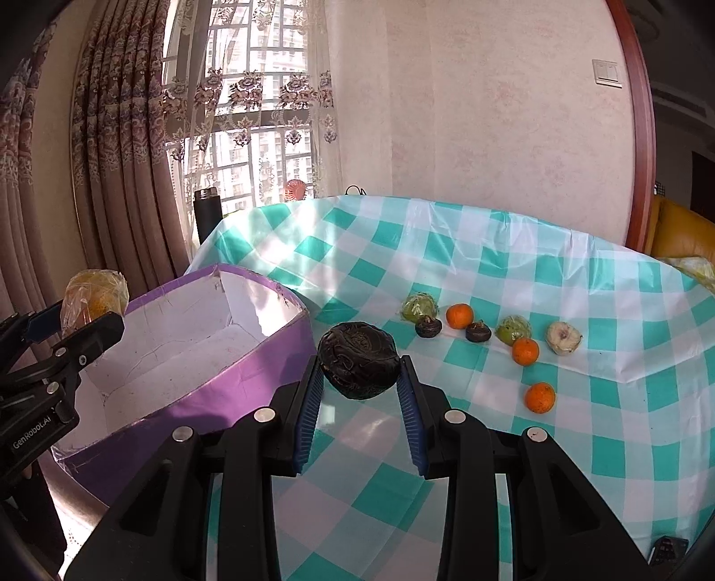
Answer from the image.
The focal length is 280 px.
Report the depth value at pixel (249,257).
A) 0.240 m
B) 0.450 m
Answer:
B
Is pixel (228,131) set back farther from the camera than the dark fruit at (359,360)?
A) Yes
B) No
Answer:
A
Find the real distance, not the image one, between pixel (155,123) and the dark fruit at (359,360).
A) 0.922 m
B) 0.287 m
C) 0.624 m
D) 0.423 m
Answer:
A
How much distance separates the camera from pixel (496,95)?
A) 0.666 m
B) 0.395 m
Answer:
A
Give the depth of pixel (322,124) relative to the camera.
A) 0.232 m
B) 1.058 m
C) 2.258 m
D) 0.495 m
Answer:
B
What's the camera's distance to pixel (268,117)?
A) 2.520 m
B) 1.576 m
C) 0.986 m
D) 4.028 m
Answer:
C
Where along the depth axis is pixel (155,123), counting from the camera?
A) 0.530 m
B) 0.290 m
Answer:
A
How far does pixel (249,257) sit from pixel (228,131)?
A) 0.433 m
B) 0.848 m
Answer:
B
